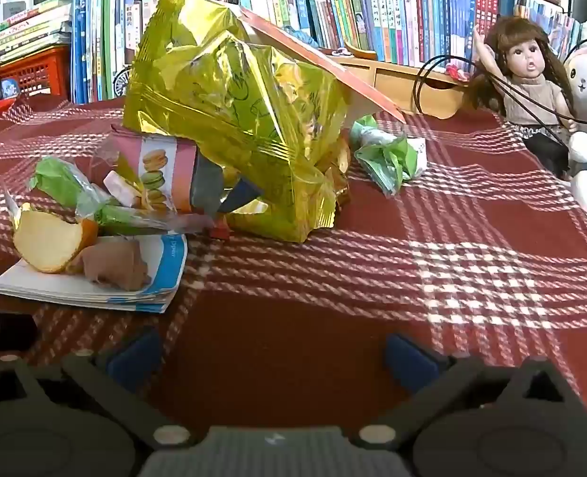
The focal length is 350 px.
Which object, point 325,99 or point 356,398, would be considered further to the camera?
point 325,99

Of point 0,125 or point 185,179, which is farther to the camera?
point 0,125

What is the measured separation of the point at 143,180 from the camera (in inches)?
6.41

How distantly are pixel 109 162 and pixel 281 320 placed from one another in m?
0.252

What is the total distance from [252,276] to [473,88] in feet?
1.791

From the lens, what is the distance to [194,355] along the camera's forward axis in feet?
0.468

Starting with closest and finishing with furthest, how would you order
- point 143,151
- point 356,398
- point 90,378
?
point 90,378 < point 356,398 < point 143,151

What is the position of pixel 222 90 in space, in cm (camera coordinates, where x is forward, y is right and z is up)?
(17.2, -3.6, 7.8)

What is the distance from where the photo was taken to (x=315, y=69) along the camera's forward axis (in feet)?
0.615

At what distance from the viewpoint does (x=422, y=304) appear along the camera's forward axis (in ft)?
0.582

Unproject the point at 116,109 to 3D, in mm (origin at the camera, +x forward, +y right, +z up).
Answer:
(498, -285, 214)

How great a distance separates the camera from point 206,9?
0.170m

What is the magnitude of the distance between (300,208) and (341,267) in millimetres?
40

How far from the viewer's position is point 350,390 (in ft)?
0.439

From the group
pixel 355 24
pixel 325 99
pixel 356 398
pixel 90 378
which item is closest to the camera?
pixel 90 378

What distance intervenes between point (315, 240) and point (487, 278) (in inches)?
4.46

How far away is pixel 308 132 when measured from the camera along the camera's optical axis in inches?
7.58

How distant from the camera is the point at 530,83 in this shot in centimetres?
42.8

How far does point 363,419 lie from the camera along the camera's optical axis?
4.81 inches

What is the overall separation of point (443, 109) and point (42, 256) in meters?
0.629

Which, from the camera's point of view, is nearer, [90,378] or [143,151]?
[90,378]

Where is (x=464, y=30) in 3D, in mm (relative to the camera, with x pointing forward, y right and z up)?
(528, 328, 394)

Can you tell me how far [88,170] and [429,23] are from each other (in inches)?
23.85
